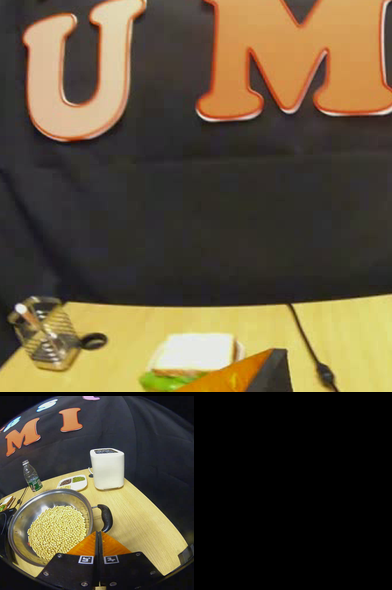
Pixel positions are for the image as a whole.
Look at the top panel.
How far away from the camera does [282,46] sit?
1.820ft

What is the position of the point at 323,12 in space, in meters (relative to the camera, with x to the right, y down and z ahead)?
(0.182, -0.350, 0.527)

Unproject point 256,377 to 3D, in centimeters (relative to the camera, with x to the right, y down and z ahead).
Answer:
(1.5, 7.3, 11.9)

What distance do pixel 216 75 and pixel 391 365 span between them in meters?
0.555

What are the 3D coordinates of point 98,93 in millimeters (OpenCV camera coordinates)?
(-196, -200, 655)

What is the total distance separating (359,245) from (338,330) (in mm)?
202

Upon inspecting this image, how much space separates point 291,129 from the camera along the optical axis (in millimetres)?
588

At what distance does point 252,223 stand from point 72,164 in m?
0.374

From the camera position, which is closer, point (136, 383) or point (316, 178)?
point (136, 383)

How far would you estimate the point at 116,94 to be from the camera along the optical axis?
0.646m

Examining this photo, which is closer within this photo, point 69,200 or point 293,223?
point 293,223

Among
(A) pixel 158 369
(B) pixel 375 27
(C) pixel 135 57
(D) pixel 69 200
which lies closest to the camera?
(A) pixel 158 369

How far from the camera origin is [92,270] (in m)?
0.759

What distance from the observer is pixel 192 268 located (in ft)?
2.257

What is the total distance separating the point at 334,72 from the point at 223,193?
29.6 centimetres

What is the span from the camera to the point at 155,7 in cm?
59.8

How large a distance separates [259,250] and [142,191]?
24.2cm

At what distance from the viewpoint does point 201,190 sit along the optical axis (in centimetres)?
64.5

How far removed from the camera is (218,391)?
0.111 metres

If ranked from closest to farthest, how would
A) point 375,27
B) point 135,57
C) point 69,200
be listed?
point 375,27 < point 135,57 < point 69,200

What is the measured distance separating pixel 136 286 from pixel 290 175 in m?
0.395

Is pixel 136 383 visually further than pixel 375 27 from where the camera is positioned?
No

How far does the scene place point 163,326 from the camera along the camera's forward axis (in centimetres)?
57.2
